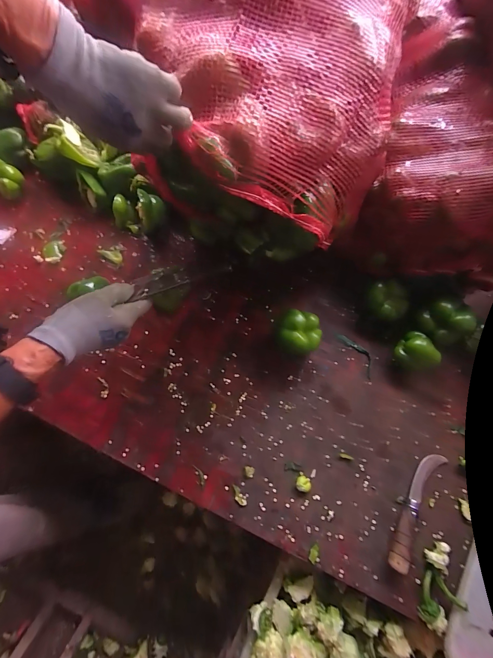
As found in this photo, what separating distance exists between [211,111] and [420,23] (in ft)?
1.429

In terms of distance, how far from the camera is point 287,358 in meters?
0.515

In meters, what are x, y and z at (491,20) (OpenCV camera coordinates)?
(0.341, -0.429, 0.417)

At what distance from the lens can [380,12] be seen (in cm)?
35.1

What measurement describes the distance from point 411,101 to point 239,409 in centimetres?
55.6

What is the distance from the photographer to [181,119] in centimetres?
29.8

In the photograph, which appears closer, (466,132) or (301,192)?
(301,192)

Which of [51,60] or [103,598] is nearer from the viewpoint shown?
[51,60]

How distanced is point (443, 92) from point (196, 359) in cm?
55.9

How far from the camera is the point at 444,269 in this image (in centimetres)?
46.3

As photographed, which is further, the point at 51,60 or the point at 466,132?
the point at 466,132

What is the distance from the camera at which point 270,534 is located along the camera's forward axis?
428 millimetres

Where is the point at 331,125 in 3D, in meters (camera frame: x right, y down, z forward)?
(0.096, -0.230, 0.338)

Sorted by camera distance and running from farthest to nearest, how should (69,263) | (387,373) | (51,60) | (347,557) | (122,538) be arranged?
1. (122,538)
2. (69,263)
3. (387,373)
4. (347,557)
5. (51,60)

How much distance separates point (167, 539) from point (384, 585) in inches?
17.99

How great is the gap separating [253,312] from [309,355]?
0.126 meters

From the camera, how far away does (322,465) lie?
461mm

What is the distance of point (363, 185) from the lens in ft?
1.356

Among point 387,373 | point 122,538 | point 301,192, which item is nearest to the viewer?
point 301,192

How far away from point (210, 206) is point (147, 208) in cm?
18.5

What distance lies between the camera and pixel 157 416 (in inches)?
19.02

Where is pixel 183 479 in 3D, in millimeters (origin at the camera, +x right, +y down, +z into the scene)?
(-96, 227, 454)

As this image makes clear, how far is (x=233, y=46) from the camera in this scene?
0.324 metres
